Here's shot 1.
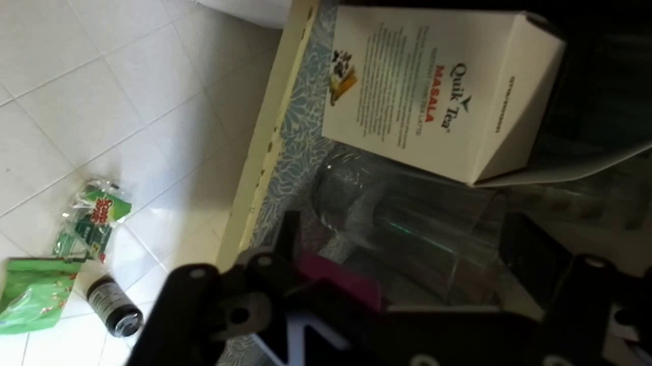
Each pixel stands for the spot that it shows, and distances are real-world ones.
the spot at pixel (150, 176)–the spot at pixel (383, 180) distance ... 426 mm
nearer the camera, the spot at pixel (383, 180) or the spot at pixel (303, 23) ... the spot at pixel (303, 23)
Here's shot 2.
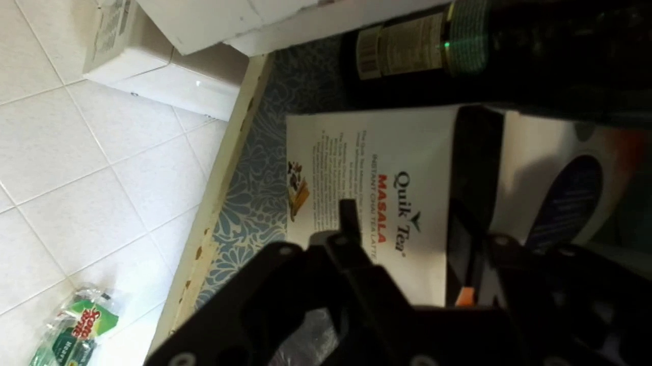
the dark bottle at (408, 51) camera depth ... 213 mm
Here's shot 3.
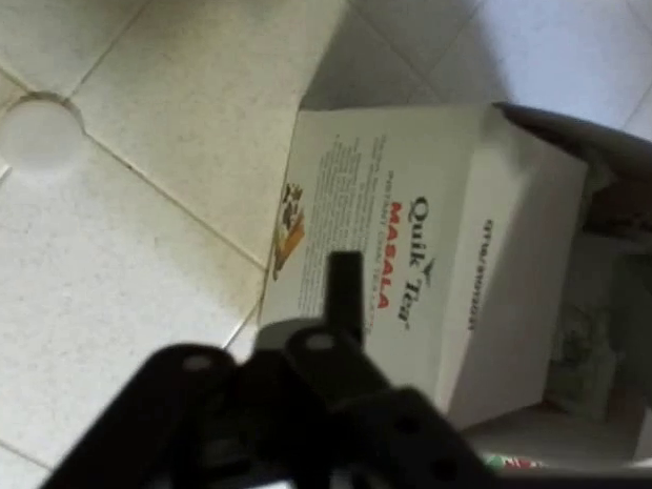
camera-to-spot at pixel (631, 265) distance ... 160 mm
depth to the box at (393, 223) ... 249 mm
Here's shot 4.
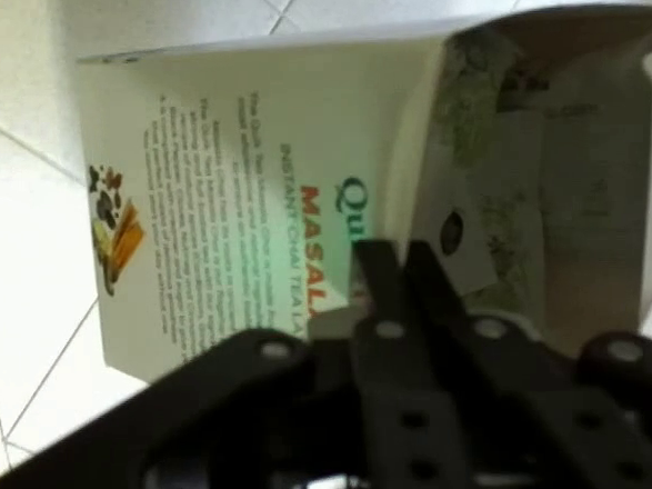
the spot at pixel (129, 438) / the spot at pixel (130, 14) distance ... 253 mm
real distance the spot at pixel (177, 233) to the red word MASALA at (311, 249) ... 49 mm
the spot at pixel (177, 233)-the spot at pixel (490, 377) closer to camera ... the spot at pixel (490, 377)
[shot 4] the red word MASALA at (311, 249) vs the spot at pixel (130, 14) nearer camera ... the red word MASALA at (311, 249)
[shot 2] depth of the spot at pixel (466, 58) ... 191 mm
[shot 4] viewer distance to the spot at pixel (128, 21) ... 317 mm
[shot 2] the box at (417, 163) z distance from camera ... 159 mm
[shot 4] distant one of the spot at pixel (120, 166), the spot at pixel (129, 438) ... the spot at pixel (120, 166)
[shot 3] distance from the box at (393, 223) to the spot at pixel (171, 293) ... 104 mm
